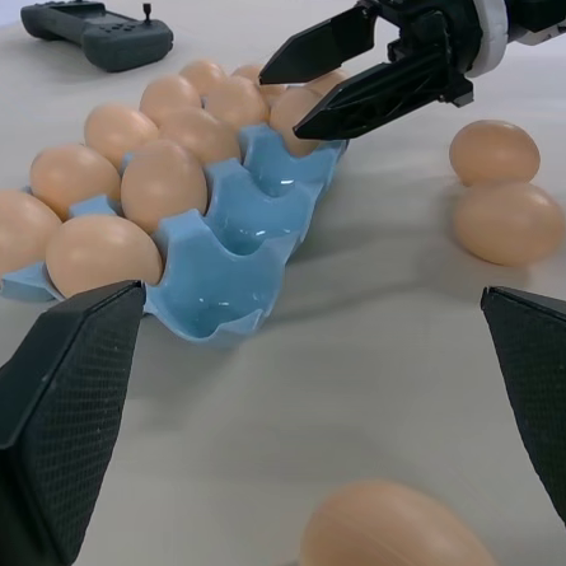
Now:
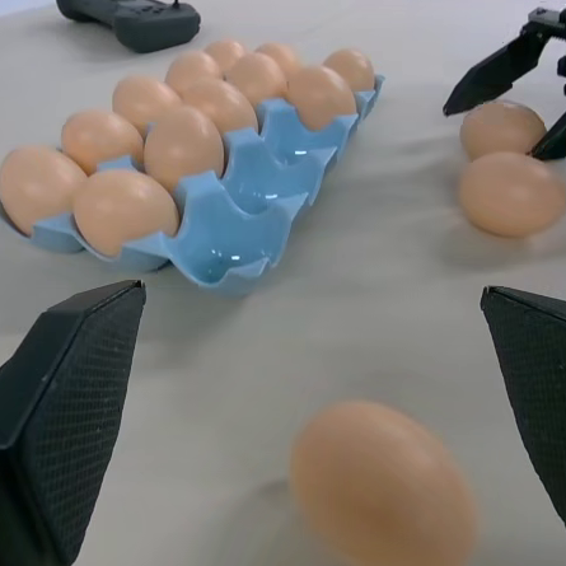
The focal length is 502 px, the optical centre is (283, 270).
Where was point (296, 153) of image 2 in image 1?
[283, 183]
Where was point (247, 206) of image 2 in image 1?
[234, 246]
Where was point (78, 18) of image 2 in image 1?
[45, 36]
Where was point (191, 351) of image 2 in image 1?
[182, 413]
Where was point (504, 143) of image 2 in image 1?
[497, 164]
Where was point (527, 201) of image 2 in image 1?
[527, 231]
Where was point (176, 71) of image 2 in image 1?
[151, 97]
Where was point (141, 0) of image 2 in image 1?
[111, 17]
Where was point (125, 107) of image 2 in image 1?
[98, 139]
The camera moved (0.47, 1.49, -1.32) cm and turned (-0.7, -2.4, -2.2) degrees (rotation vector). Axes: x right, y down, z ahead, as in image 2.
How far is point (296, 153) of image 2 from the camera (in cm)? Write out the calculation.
Same point in image 1: (283, 183)
Lens distortion: small
Corrected for the turn = (283, 183) rotated by (0.7, 2.4, 2.2) degrees = (308, 177)
Disparity in y = 177 - 153 = 24 px
Pixels from centre = 177 - 270 = -93 px
Depth = (focal length * move down - pixels from centre * move ahead) / disparity = (502 * 1.49 - (-93) * (-1.32)) / 24 = (747.98 - 122.76) / 24 = 625.22 / 24 = 26.1 cm
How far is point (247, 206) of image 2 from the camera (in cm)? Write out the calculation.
Same point in image 1: (234, 246)
Lens distortion: small
Corrected for the turn = (234, 246) rotated by (0.7, 2.4, 2.2) degrees = (256, 238)
Disparity in y = 238 - 206 = 32 px
Pixels from centre = 238 - 270 = -32 px
Depth = (focal length * move down - pixels from centre * move ahead) / disparity = (502 * 1.49 - (-32) * (-1.32)) / 32 = (747.98 - 42.24) / 32 = 705.74 / 32 = 22.1 cm
